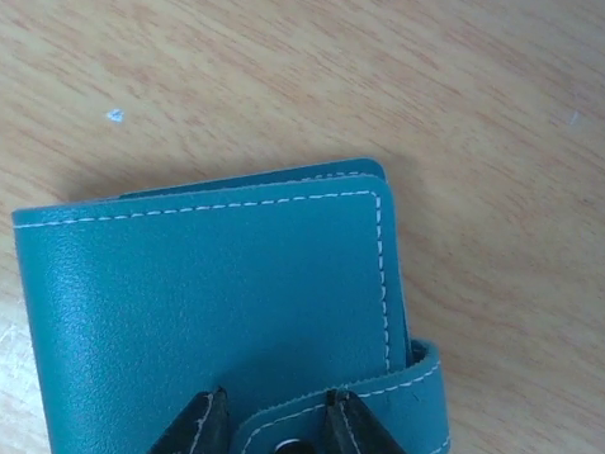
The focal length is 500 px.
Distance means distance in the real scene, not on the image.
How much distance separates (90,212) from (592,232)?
0.11 m

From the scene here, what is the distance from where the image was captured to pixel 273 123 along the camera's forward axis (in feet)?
0.36

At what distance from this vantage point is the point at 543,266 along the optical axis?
117mm

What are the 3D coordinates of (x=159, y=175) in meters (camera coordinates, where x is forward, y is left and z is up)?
(0.109, 0.032, 0.011)

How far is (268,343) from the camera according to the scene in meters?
0.09

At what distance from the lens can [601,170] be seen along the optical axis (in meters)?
0.12

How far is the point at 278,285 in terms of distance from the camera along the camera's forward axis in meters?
0.09

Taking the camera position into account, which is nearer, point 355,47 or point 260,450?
point 260,450

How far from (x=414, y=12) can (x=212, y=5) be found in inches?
1.73

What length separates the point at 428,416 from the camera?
97mm

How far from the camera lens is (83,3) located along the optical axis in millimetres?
106

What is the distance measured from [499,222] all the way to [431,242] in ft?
0.05

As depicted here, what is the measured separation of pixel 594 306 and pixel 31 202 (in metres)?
0.13

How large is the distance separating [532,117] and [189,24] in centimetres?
7.8

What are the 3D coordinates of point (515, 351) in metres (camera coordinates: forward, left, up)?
(0.117, -0.049, -0.029)

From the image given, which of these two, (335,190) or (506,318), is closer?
(335,190)

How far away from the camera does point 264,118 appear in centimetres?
11.0

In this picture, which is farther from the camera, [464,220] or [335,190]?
[464,220]

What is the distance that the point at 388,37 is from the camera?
0.11 meters

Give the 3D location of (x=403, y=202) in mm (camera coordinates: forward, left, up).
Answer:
(113, -23, 5)

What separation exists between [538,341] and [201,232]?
0.08 metres
